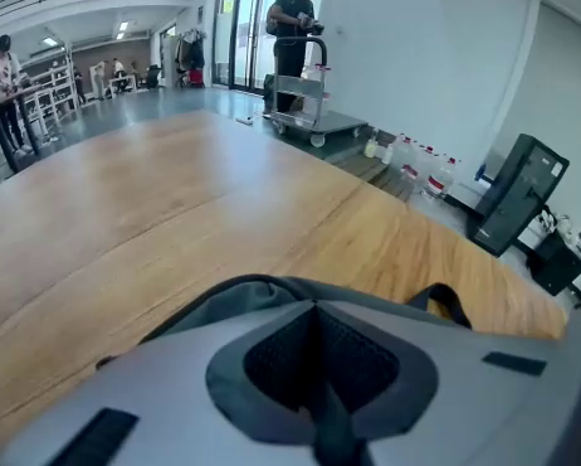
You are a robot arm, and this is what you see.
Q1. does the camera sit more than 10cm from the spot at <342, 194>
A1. yes

